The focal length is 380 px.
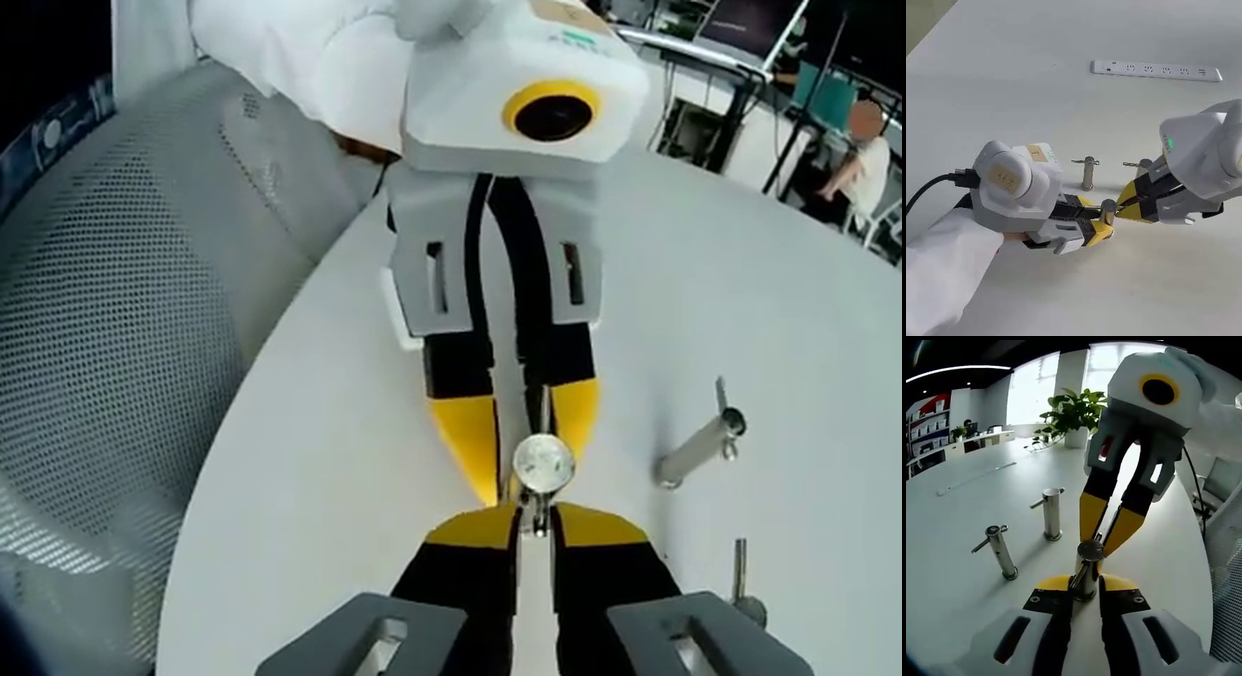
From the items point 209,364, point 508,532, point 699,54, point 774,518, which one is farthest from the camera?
point 699,54

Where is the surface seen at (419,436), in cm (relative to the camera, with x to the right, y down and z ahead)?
(-1.6, 4.7, 18.0)

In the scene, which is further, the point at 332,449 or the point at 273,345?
the point at 273,345

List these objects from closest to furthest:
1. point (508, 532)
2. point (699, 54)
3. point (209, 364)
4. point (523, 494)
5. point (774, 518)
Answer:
1. point (508, 532)
2. point (523, 494)
3. point (774, 518)
4. point (209, 364)
5. point (699, 54)

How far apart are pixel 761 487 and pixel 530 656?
0.16m

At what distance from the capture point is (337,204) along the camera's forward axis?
11.28 inches

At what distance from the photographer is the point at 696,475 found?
0.523ft

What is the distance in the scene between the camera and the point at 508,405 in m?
0.19

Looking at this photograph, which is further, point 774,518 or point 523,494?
point 774,518

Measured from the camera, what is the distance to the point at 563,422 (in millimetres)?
132

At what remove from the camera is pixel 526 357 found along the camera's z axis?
0.14m

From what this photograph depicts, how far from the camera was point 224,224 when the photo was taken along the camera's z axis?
0.21 meters

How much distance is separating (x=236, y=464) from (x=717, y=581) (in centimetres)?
24.7

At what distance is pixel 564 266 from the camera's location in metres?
0.14

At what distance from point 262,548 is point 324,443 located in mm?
64

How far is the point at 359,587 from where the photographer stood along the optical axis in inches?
5.28

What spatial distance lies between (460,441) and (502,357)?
0.303 feet

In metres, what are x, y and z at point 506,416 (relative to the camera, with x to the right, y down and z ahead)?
(0.027, 0.040, 0.187)

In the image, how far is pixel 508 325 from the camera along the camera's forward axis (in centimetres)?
22.4

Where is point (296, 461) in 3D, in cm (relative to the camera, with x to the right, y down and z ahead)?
(-7.9, 6.0, 17.1)

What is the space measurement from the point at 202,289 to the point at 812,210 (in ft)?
7.87

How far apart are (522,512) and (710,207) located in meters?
0.41

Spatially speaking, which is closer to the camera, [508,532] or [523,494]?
[508,532]
